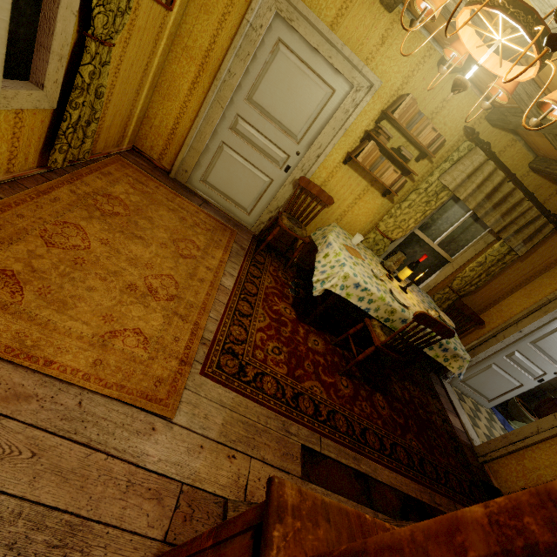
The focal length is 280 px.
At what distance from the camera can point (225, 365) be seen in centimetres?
215

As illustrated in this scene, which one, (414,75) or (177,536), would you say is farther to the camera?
(414,75)

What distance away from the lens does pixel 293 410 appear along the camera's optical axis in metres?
2.25

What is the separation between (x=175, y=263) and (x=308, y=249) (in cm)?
217

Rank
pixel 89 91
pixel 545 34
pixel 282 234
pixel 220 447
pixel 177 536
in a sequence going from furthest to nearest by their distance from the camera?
pixel 282 234 > pixel 89 91 > pixel 220 447 > pixel 177 536 > pixel 545 34

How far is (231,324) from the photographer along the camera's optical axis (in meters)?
2.50

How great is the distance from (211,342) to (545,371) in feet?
17.1

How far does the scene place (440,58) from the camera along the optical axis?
292 cm

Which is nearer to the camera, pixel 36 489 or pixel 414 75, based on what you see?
pixel 36 489

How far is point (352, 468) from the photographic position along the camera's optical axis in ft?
7.33

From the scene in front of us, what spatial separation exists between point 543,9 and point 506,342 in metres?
4.03

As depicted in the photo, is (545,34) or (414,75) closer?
(545,34)

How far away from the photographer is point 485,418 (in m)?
4.63

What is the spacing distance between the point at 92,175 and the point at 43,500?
2660mm

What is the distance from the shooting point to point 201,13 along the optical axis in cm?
288

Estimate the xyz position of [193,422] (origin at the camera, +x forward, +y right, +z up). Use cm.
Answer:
(172, -52, -89)

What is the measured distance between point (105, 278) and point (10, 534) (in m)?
1.40

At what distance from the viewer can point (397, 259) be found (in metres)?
3.63

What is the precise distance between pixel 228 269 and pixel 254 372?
49.0 inches

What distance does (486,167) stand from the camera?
325 cm

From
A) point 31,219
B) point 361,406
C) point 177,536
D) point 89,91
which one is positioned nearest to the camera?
point 177,536

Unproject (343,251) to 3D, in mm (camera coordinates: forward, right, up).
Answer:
(3068, 714, 292)

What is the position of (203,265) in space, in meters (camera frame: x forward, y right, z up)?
(2.83, -0.76, 0.13)
